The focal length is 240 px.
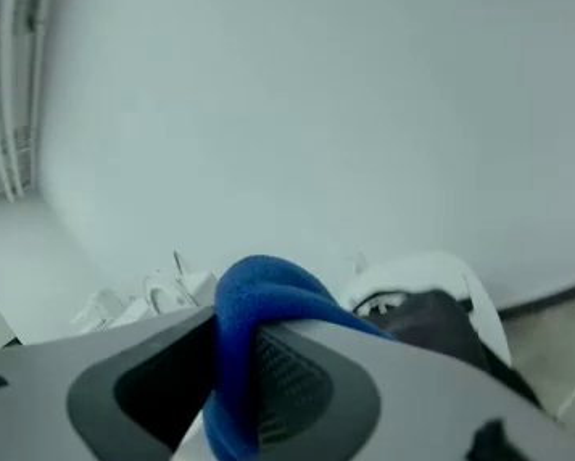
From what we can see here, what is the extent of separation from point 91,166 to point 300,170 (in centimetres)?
167.0

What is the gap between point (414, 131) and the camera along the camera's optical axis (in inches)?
24.89

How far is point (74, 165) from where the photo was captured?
60.86 inches

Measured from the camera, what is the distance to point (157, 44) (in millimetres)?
706

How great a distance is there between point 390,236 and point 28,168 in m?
4.08

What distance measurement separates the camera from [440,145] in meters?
0.63

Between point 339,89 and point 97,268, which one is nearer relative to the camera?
point 339,89

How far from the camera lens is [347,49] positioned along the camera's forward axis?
561mm

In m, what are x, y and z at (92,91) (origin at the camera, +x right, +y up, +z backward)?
(-1.130, 0.812, -0.985)

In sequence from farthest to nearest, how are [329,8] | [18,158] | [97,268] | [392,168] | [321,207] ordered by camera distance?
[97,268] → [18,158] → [321,207] → [392,168] → [329,8]

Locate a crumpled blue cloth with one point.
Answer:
[264, 299]

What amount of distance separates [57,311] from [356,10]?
4.47m

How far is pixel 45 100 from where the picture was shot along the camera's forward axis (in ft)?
4.04

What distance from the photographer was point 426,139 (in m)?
0.63

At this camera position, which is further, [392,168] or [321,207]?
[321,207]

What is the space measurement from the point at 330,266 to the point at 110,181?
1559 mm

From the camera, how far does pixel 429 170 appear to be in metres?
0.68

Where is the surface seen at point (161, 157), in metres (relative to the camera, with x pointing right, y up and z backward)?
(-0.621, 0.360, -1.061)
